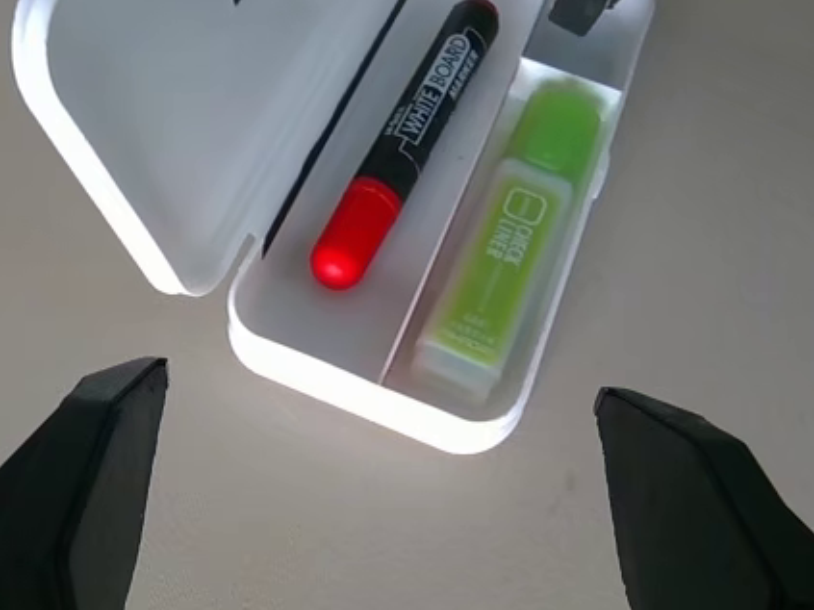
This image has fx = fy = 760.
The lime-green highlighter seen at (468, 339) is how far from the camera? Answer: I'd estimate 20.7 centimeters.
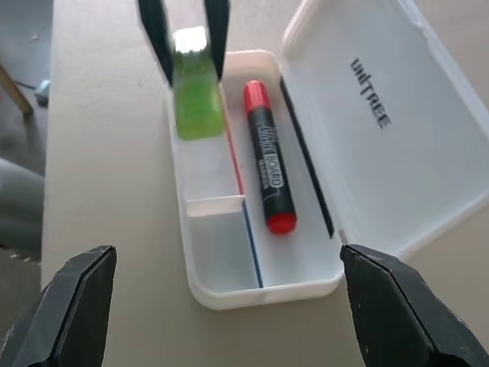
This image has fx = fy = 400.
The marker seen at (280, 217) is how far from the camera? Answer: I'd estimate 22.8 centimeters.
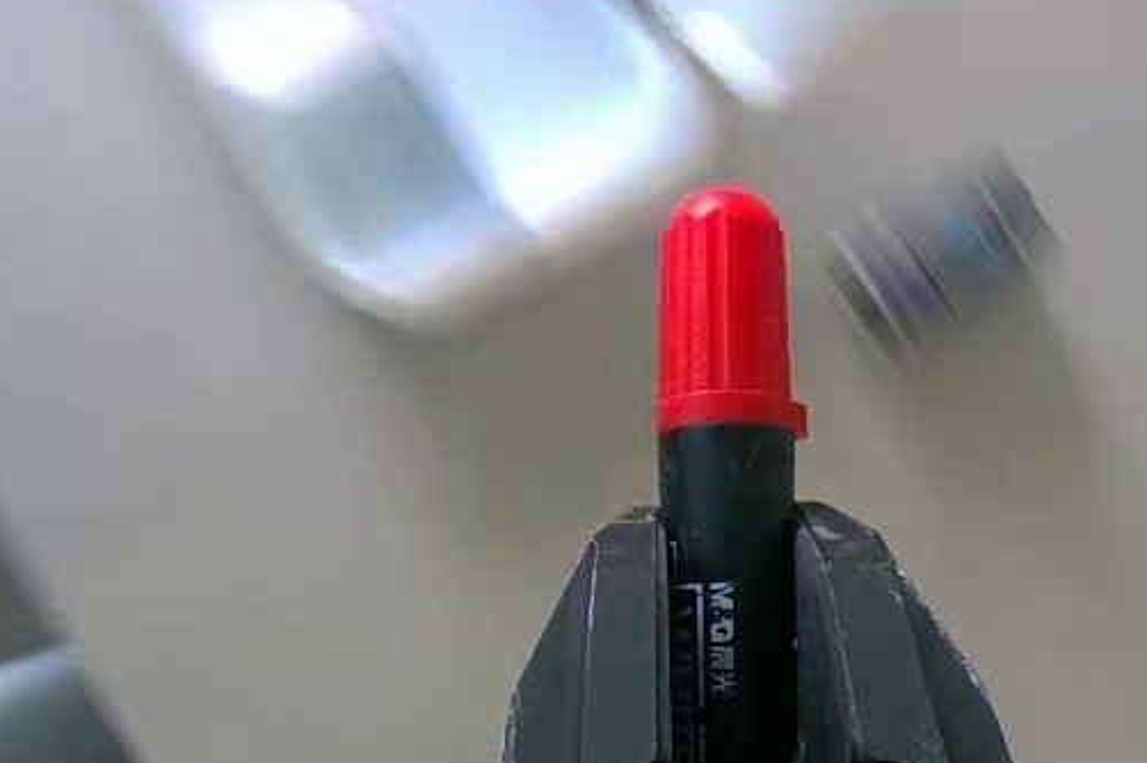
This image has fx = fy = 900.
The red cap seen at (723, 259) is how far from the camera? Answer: I'd estimate 12.3 centimeters.
